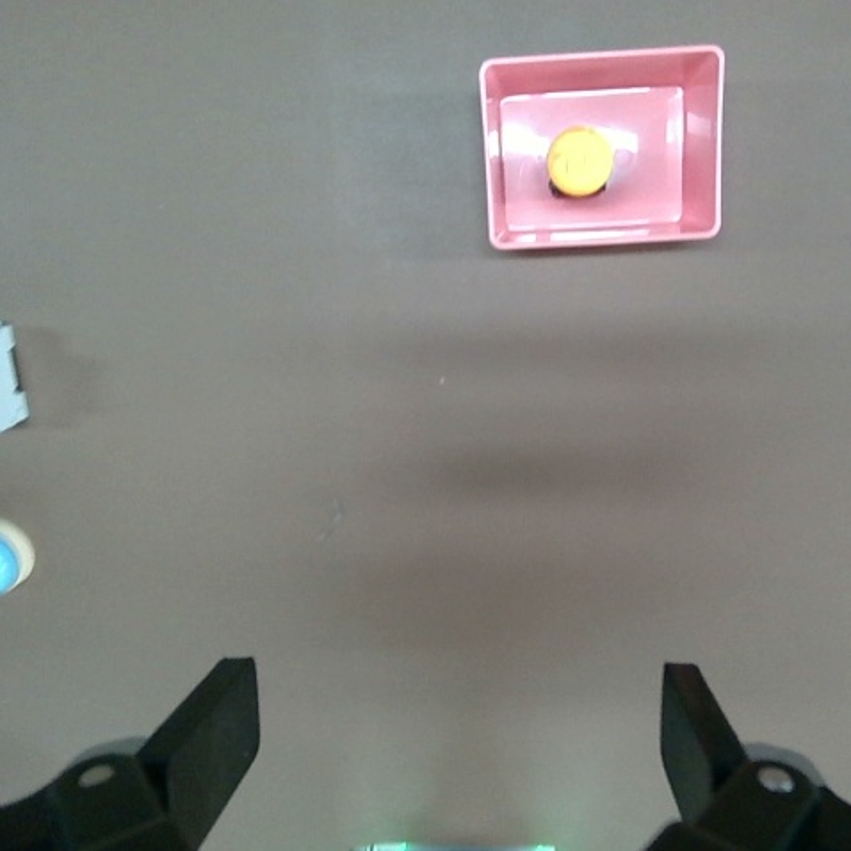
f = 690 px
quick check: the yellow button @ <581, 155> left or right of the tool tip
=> Right, as far as I can tell.
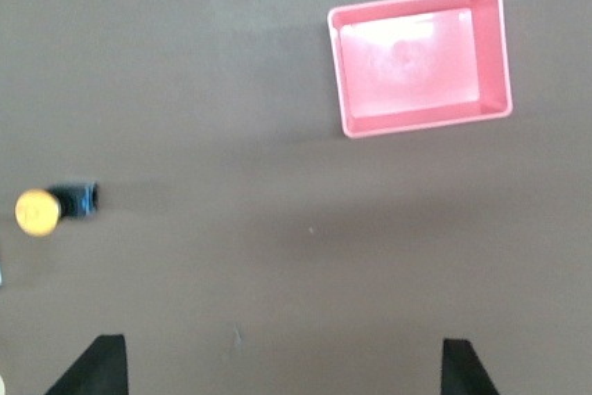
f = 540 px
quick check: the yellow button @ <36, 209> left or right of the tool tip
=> Left, as far as I can tell.
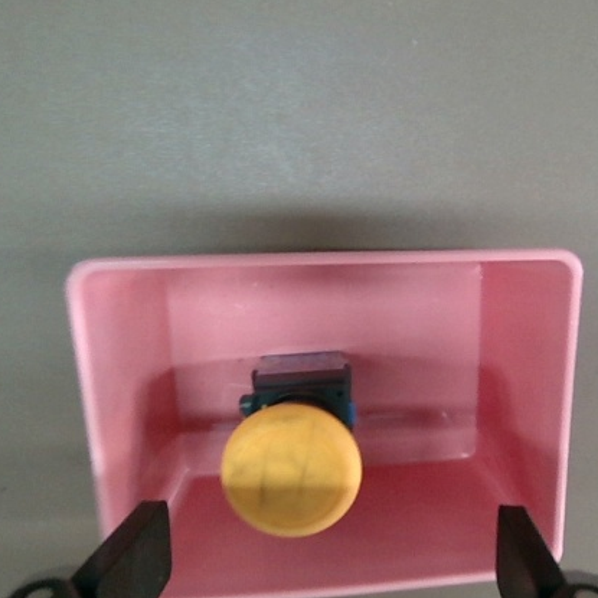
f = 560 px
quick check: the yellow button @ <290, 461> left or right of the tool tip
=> Left, as far as I can tell.
